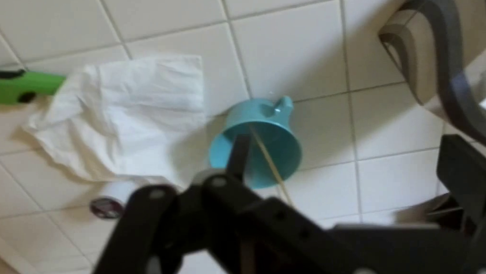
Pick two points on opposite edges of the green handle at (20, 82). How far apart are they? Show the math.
Actual span: about 3.7 cm
Endpoints: (20, 69), (20, 103)
Span in pixels = 103 - 69 = 34 px
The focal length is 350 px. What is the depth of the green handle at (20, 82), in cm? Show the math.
Depth = focal length * actual span / span in pixels = 350 * 3.7 / 34 = 38.1 cm
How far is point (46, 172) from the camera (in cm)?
45.7
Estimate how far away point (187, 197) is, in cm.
11.5
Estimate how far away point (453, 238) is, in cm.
9.2
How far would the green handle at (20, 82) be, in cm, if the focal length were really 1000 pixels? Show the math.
Depth = focal length * actual span / span in pixels = 1000 * 3.7 / 34 = 108.8 cm
